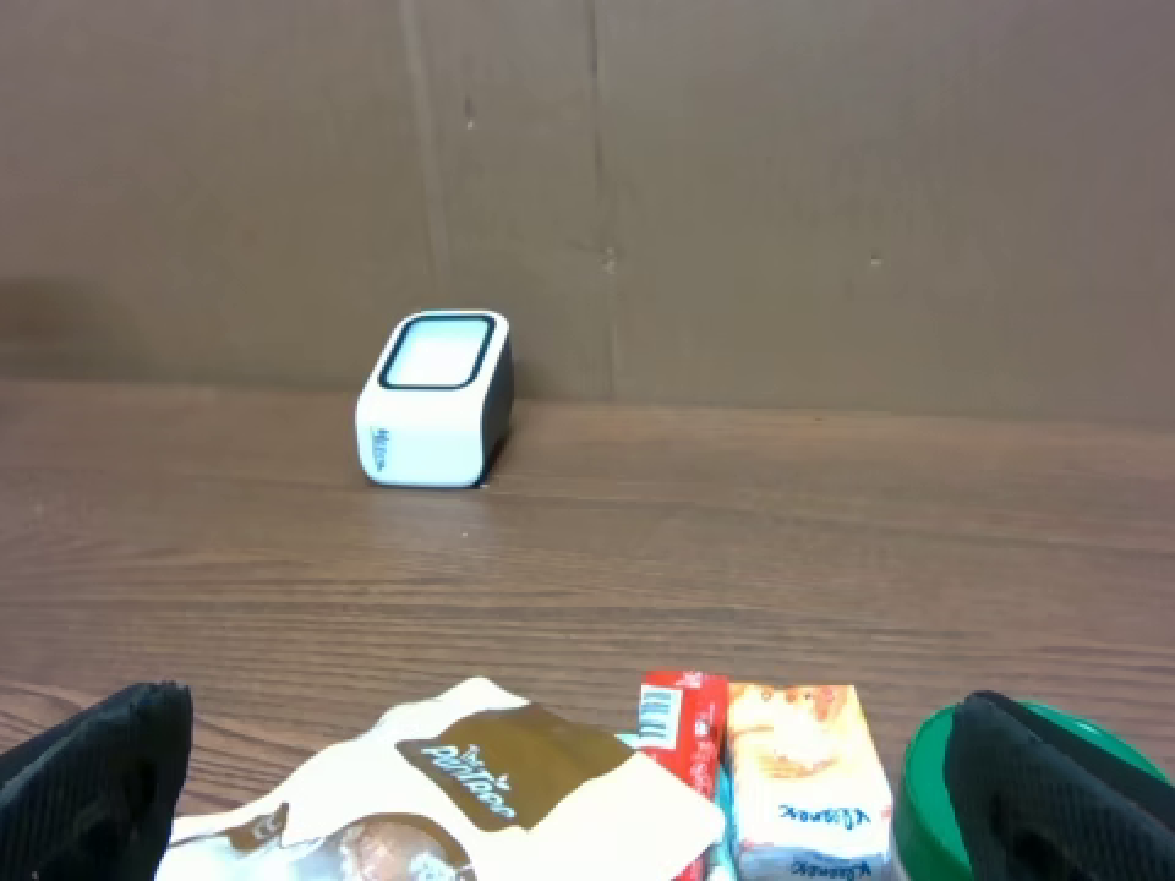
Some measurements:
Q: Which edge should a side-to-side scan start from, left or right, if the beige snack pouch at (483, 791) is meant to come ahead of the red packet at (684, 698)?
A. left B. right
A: A
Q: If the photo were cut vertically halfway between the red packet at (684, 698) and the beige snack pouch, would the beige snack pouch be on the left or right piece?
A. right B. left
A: B
